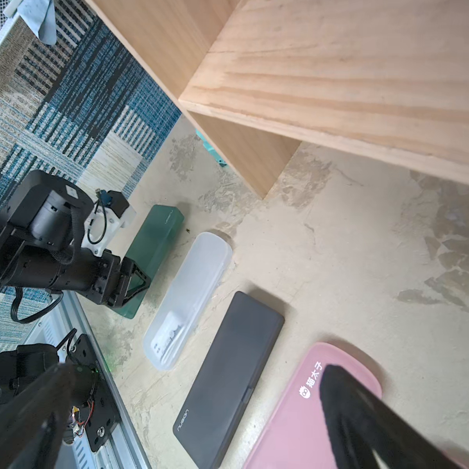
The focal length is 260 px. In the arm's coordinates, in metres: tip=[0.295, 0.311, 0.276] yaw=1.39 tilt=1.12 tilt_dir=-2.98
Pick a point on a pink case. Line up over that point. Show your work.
Pink case: at (292, 443)
Spot straight below the gripper: (339, 399)
Offset right in the image: about -0.051 m
Offset up in the image: about -0.037 m
Image right, in the arm's axes = (cos(yaw), sin(yaw)) = (cos(1.39), sin(1.39)) = (0.180, 0.984)
Image up, in the arm's axes = (-sin(yaw), cos(yaw)) = (-0.984, 0.180)
Move = offset right * image right + offset up * image up = -0.051 * (0.180, 0.984) + (-0.037) * (-0.984, 0.180) = (0.027, -0.057) m
New position = tip + move = (0.295, 0.311) + (0.027, -0.057) = (0.322, 0.254) m
Distance to move = sqrt(0.027^2 + (-0.057)^2) = 0.063 m
Lined up already (within 0.02 m)? 0.063 >= 0.02, so no
